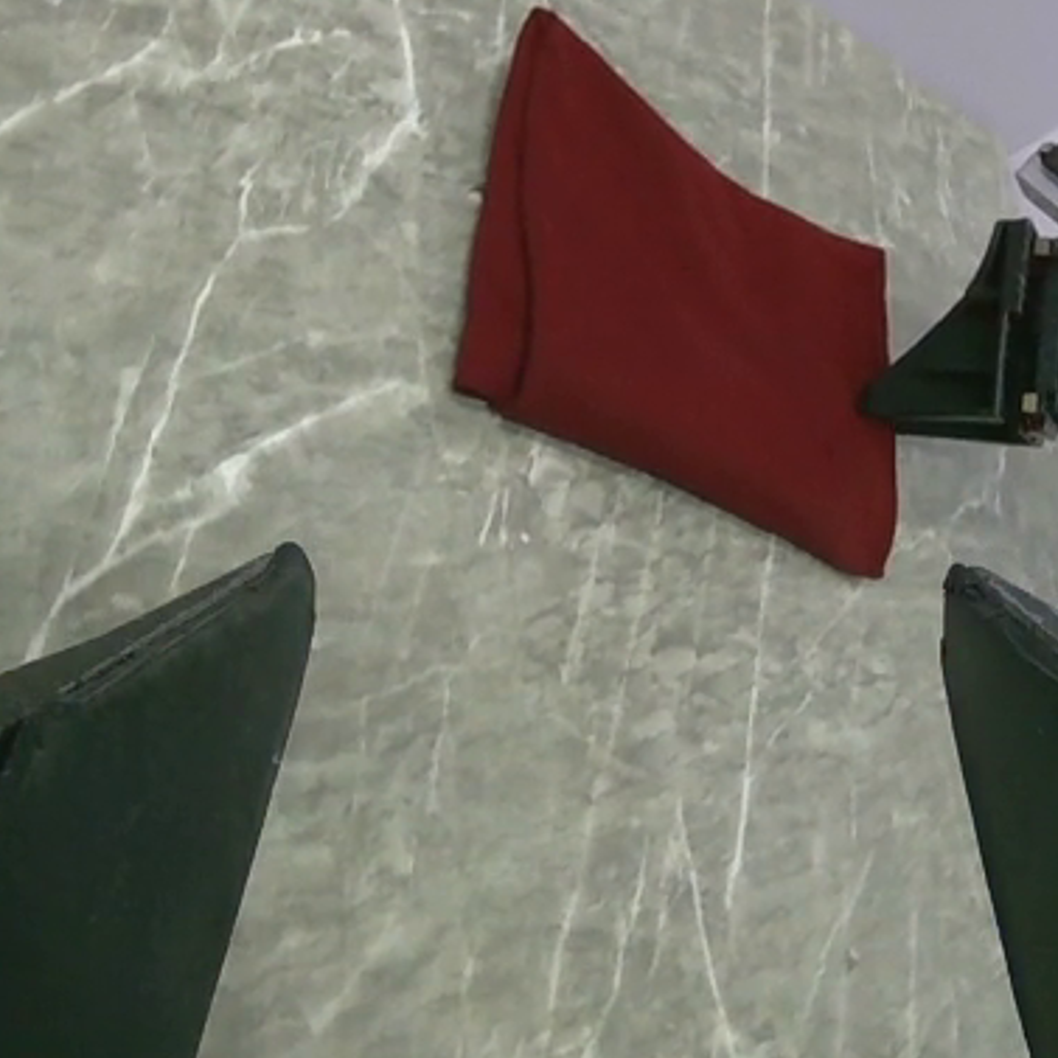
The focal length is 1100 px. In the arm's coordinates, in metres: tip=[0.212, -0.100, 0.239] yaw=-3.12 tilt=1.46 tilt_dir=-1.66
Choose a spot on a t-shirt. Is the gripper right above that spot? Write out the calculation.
T-shirt: at (658, 321)
Where the gripper would land: (46, 825)
Error right in the image ≈ 0.202 m
Error up in the image ≈ 0.269 m
Image right, in the arm's axes = (cos(yaw), sin(yaw)) = (cos(-3.12), sin(-3.12)) = (-1.000, -0.022)
Image up, in the arm's axes = (-sin(yaw), cos(yaw)) = (0.022, -1.000)
Move = error right * image right + error up * image up = 0.202 * (-1.000, -0.022) + 0.269 * (0.022, -1.000) = (-0.196, -0.273) m
New position = tip + move = (0.212, -0.100) + (-0.196, -0.273) = (0.016, -0.373) m
Length of the move = sqrt((-0.196)^2 + (-0.273)^2) = 0.336 m
Lined up (within 0.02 m)? 0.336 >= 0.02, so no
